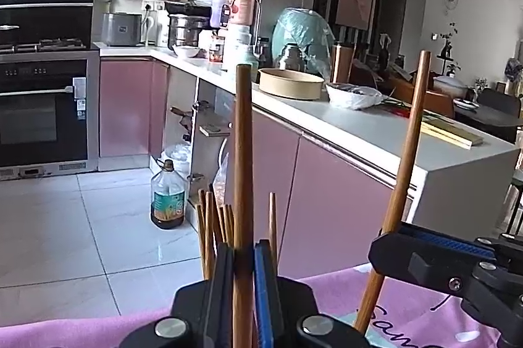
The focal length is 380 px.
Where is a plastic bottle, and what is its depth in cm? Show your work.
Position in the image: (167, 184)
Edge pixels: (168, 158), (168, 228)
Size in the image = 228 - 158 = 70 px
Real size ≈ 34.6 cm
Distance from the camera = focal length × real size / size in the image = 380 × 34.6 / 70 = 187.8 cm
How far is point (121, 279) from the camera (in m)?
1.423
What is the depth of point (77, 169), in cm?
221.6
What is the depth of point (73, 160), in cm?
218.5
